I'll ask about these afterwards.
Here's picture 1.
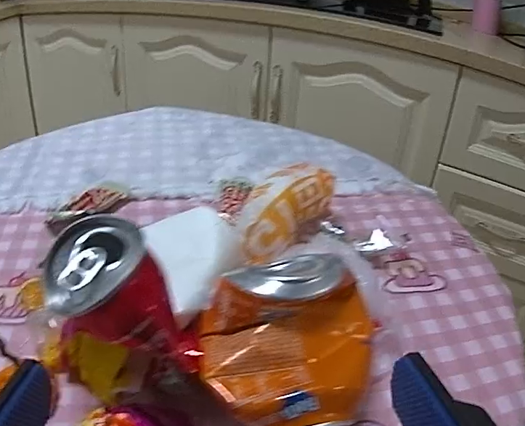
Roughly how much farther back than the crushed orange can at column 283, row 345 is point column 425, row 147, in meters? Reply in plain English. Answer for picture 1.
Relative to the camera, point column 425, row 147 is deeper than the crushed orange can at column 283, row 345 by 0.698 m.
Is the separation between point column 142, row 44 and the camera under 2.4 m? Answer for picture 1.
yes
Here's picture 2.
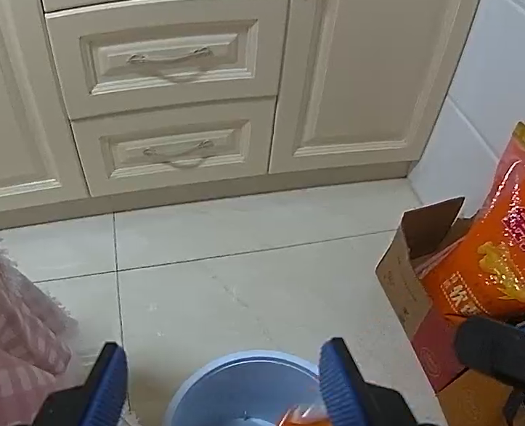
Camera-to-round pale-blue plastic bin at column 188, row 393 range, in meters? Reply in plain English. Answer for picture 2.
Along the camera's viewing axis, the round pale-blue plastic bin at column 188, row 393 is 0.527 m out.
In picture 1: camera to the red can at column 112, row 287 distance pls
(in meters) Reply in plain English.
In camera coordinates, the red can at column 112, row 287 has a depth of 0.172 m.
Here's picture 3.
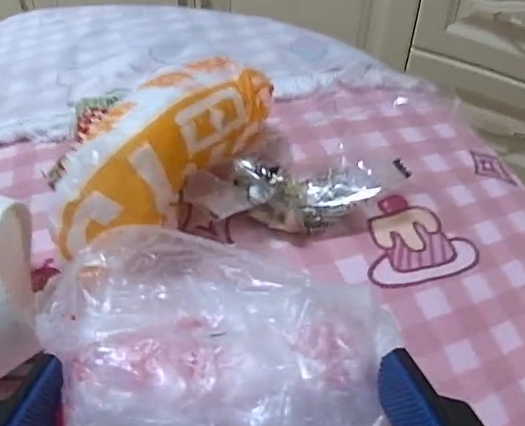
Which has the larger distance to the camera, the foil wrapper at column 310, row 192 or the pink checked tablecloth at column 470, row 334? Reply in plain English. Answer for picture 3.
In terms of distance to the camera, between the foil wrapper at column 310, row 192 and the pink checked tablecloth at column 470, row 334 the larger belongs to the foil wrapper.
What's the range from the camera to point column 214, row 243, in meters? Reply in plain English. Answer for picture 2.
The distance from the camera to point column 214, row 243 is 0.998 m.
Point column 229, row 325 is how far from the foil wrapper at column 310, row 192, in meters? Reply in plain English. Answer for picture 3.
Measured in 3D, the distance from the foil wrapper at column 310, row 192 to point column 229, row 325 is 0.087 m.
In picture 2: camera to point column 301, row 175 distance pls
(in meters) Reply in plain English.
The depth at point column 301, row 175 is 1.075 m.
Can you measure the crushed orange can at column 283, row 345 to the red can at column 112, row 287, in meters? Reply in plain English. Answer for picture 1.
The estimated distance from the red can at column 112, row 287 to the crushed orange can at column 283, row 345 is 0.089 m.
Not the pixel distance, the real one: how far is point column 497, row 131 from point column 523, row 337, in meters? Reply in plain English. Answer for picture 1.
Straight-line distance, point column 497, row 131 to point column 523, row 337: 0.583 m.
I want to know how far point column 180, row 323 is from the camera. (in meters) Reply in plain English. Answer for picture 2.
Along the camera's viewing axis, point column 180, row 323 is 0.870 m out.
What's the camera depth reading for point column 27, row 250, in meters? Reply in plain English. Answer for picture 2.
From the lens, point column 27, row 250 is about 0.936 m away.
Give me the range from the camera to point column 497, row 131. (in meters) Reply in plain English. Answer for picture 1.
Looking through the camera, point column 497, row 131 is about 0.825 m away.
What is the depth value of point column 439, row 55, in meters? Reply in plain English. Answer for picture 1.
The picture puts point column 439, row 55 at a depth of 0.797 m.
